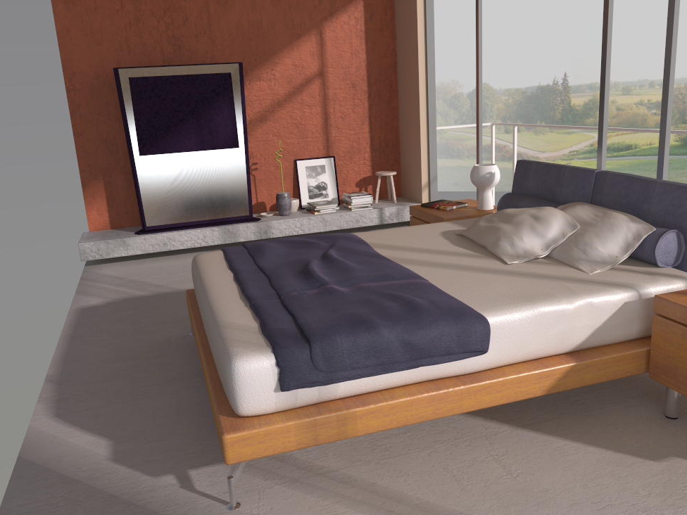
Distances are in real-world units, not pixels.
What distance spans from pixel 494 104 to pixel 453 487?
21723 mm

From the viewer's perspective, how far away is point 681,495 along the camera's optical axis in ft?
7.44

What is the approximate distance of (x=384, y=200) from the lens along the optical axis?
285 inches

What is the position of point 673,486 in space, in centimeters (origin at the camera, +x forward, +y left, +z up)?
(232, -123, -85)

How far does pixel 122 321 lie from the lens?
14.7ft

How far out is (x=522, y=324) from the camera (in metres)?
2.64

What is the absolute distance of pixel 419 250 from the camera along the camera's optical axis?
3.66 metres

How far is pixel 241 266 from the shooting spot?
11.4 feet

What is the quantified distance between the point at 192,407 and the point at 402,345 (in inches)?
50.8

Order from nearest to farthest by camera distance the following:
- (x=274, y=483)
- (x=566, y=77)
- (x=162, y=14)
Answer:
(x=274, y=483), (x=162, y=14), (x=566, y=77)

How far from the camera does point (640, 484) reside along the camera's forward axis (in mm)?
2344

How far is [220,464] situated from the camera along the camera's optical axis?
2634 mm

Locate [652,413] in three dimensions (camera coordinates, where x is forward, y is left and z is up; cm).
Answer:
(283, -140, -71)

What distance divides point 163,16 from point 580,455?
18.3 feet

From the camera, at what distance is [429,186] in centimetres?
684

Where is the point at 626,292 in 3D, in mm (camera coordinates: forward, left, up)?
(2784, -1259, -155)

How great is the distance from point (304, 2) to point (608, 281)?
193 inches

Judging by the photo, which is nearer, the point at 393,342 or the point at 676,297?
the point at 393,342

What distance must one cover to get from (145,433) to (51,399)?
75cm

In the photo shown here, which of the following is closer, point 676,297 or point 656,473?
point 656,473

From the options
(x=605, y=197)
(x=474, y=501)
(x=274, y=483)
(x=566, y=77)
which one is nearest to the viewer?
(x=474, y=501)

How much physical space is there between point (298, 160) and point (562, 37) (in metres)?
17.5

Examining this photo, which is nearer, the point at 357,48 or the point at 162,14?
the point at 162,14
